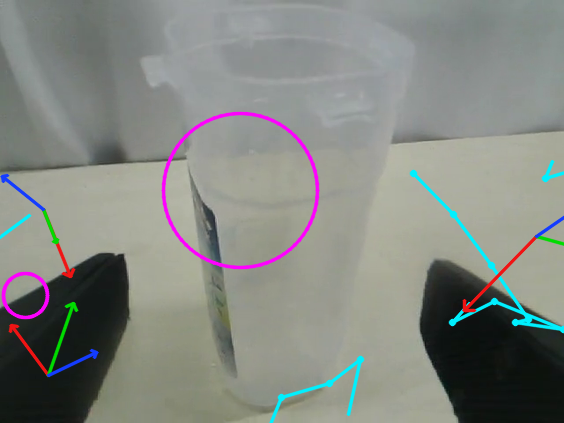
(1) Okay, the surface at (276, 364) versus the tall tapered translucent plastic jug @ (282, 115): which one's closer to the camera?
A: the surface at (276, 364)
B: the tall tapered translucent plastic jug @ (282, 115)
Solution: B: the tall tapered translucent plastic jug @ (282, 115)
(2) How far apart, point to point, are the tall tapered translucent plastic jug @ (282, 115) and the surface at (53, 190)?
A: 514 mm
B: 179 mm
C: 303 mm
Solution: C: 303 mm
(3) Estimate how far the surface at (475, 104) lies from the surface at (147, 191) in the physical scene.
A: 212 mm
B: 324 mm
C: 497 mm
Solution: B: 324 mm
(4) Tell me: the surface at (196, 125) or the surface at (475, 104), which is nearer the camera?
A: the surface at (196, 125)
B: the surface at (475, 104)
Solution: A: the surface at (196, 125)
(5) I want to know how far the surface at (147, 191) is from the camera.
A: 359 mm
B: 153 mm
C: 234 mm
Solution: A: 359 mm
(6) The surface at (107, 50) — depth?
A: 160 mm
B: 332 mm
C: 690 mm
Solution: B: 332 mm
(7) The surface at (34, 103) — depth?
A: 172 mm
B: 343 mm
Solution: B: 343 mm
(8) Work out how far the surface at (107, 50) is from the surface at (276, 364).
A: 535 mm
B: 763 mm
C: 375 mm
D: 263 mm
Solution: D: 263 mm
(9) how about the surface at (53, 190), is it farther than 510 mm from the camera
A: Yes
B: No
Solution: B: No
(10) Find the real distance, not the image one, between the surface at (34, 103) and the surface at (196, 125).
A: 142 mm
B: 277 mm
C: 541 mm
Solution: B: 277 mm
